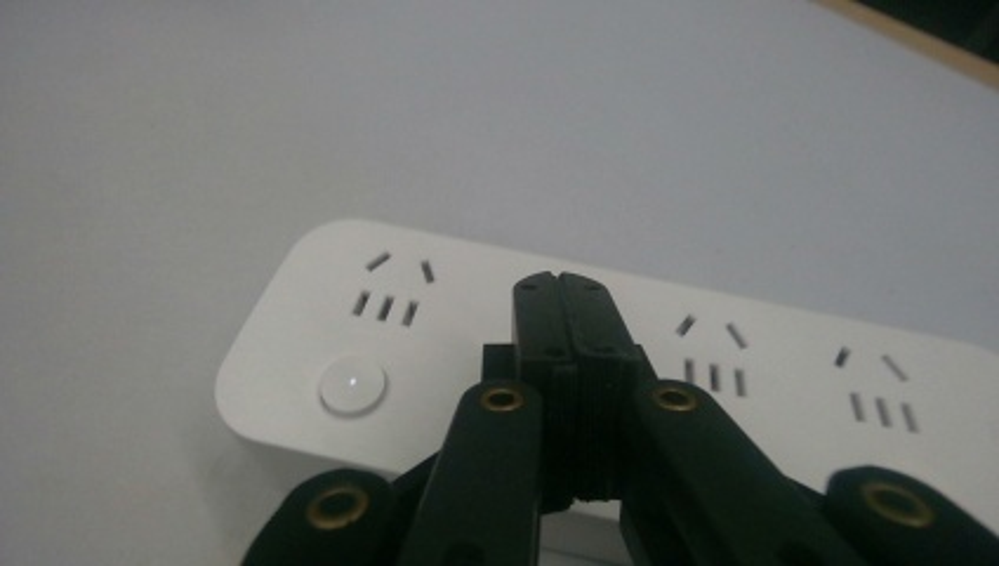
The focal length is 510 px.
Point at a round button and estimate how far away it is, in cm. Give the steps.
Location: (352, 383)
Endpoints: (321, 385), (385, 385)
Apparent size = 385 - 321 = 64 px
Actual size ≈ 1.4 cm
Depth = focal length * actual size / apparent size = 510 * 1.4 / 64 = 11.2 cm
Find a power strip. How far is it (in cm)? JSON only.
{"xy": [851, 395], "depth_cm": 12.9}
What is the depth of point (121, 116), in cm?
21.2
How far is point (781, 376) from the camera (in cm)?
13.0
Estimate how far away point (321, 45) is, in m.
0.261
